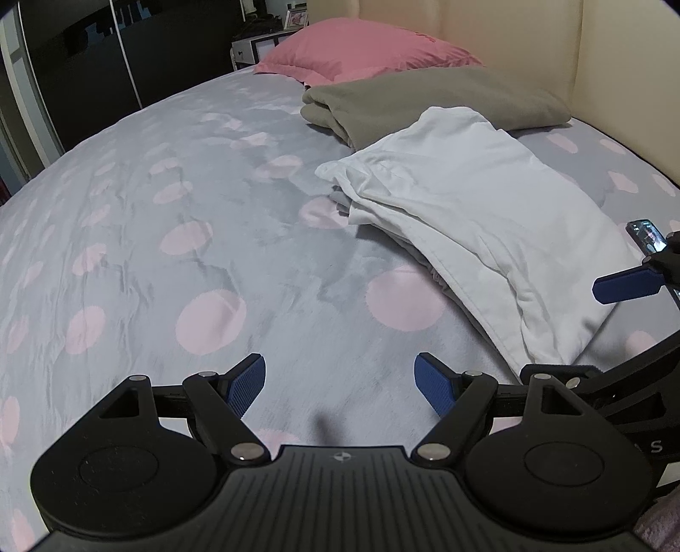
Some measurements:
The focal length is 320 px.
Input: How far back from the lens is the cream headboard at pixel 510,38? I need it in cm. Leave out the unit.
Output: 57.9
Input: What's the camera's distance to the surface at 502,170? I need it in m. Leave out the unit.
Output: 0.323
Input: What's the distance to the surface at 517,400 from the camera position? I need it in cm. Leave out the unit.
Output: 9.2
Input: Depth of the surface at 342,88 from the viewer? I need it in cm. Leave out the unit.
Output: 49.3
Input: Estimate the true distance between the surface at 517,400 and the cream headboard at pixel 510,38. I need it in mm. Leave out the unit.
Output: 946
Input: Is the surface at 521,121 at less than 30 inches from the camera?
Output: Yes
